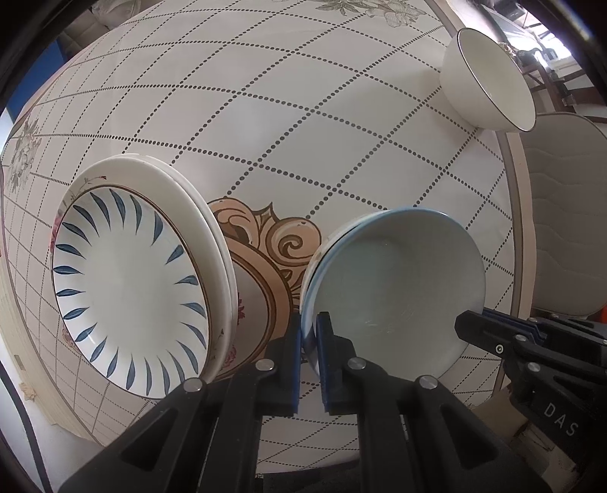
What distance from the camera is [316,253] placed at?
13.5 cm

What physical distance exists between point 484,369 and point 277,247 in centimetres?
31.1

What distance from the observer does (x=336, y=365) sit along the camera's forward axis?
0.259 feet

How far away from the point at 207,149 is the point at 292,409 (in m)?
0.175

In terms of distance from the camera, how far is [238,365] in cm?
18.6

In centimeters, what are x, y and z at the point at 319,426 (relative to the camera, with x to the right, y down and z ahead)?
(1.6, 18.7, 20.9)

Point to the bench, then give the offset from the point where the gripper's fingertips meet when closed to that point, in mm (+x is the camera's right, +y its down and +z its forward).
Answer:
(266, 114), offset (-30, -145, 20)

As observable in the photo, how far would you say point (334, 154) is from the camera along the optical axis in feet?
0.526

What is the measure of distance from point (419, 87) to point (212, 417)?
0.268 m

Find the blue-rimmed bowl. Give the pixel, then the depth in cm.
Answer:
[395, 288], 14.5 cm

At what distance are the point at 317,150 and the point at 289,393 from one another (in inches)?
6.13

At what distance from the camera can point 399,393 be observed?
65mm

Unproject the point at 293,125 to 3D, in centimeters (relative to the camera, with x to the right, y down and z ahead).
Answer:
(-0.9, -10.0, 15.4)

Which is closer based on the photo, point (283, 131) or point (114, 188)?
point (114, 188)

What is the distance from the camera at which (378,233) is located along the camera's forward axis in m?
0.132

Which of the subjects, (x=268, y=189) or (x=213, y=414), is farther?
(x=268, y=189)

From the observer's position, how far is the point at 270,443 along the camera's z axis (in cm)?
21.1

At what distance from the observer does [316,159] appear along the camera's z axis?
0.526 ft
